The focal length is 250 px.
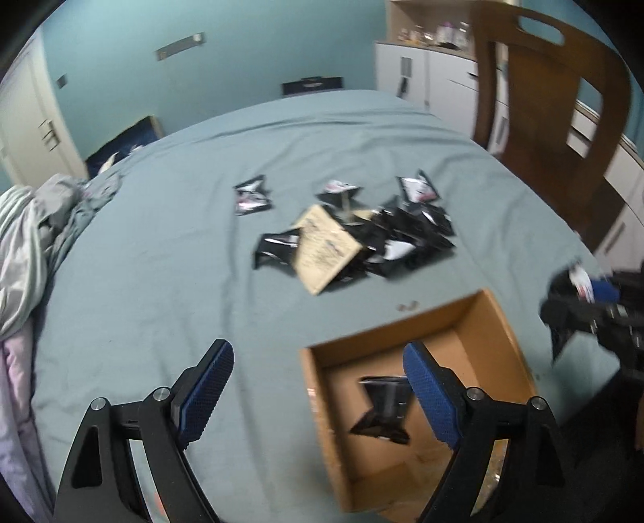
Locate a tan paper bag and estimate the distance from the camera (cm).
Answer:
(326, 248), 28.0 cm

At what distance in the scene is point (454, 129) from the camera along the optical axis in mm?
547

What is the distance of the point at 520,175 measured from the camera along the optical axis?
18.14 inches

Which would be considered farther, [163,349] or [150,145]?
[150,145]

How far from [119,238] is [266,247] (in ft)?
1.17

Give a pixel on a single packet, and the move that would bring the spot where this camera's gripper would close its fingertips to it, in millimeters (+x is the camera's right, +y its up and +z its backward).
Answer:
(252, 195), offset (-106, 158, -237)

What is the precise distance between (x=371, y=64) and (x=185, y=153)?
5.440ft

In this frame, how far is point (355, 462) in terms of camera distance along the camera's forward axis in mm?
179

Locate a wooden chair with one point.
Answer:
(556, 133)

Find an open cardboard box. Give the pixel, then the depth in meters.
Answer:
(322, 402), 0.154 meters

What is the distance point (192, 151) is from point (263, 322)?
0.58 m

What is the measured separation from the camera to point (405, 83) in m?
1.22

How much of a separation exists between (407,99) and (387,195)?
4.786 feet

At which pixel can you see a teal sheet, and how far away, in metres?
(161, 282), 0.306 metres

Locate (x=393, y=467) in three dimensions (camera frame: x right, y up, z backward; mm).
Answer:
(69, -180, -173)

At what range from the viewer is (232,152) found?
51.7cm

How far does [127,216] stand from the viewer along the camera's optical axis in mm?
424

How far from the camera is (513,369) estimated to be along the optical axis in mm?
155

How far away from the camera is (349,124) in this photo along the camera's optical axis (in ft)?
1.82

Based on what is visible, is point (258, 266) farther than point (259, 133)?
No

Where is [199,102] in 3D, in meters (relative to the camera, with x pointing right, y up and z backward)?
(-0.830, 1.193, -1.269)

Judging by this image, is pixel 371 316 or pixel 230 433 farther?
pixel 371 316
